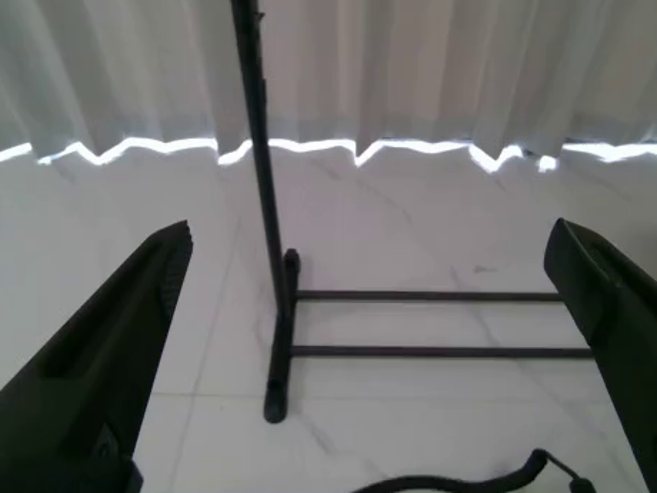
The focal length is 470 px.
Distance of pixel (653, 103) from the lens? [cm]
approx. 135 centimeters
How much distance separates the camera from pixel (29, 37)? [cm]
approx. 124 centimeters
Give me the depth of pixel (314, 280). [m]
approx. 1.05 meters
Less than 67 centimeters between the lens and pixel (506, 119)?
no
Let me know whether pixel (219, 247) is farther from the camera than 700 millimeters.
yes
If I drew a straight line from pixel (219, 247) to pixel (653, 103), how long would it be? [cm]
approx. 133 centimeters
